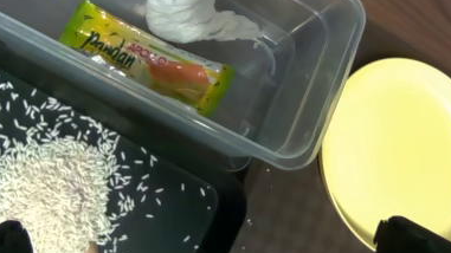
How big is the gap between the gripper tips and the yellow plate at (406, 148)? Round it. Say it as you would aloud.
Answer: thirty-four centimetres
